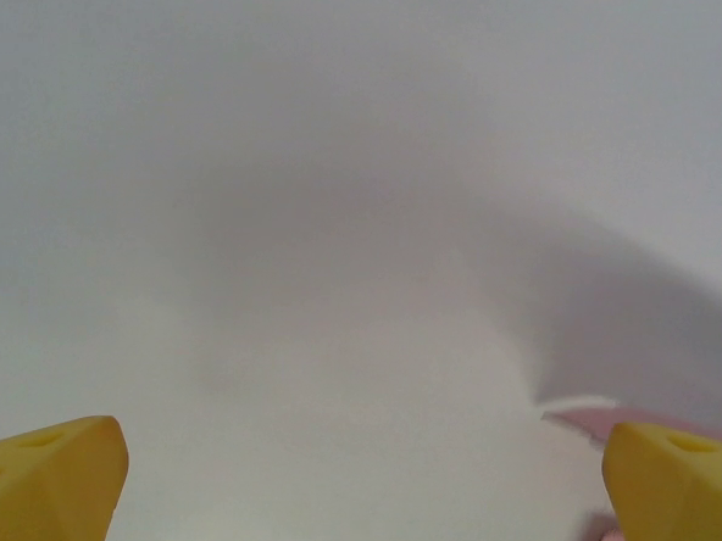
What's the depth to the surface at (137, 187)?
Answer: roughly 17.2 centimeters
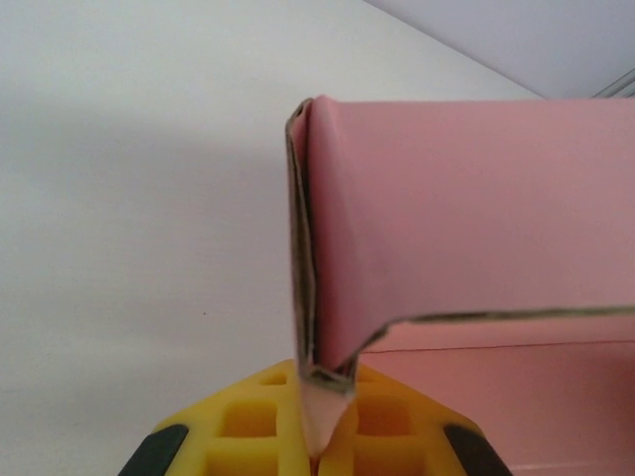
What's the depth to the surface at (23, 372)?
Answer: roughly 17.2 centimeters
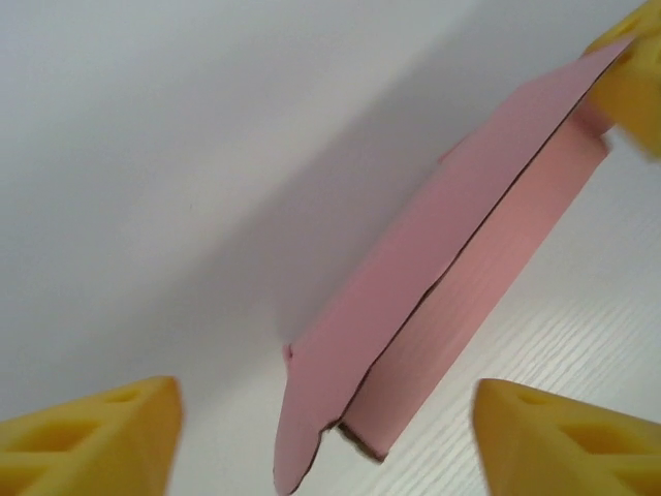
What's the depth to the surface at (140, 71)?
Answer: roughly 28.0 centimeters
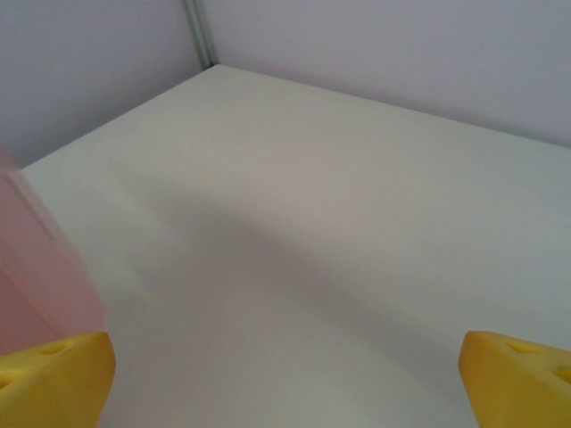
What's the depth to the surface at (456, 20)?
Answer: roughly 46.2 centimeters
